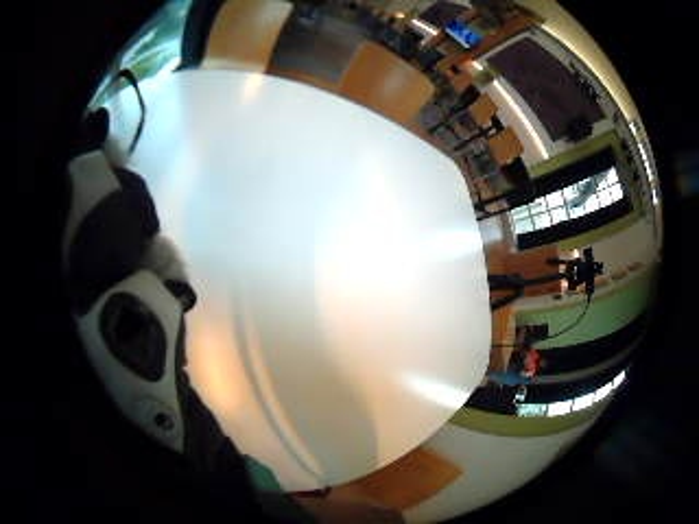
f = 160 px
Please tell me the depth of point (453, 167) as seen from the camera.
Somewhere near 440 millimetres.
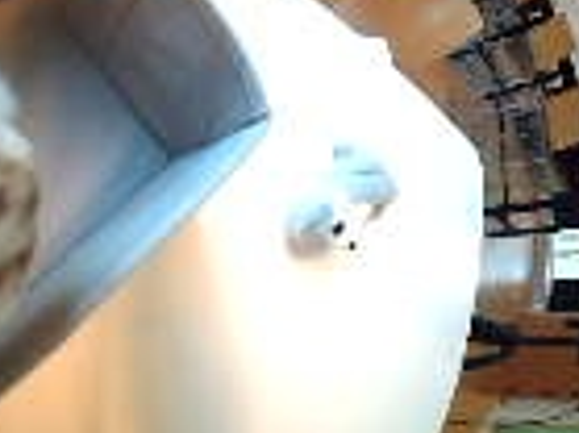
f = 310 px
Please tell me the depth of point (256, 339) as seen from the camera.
Somewhere near 341 millimetres.
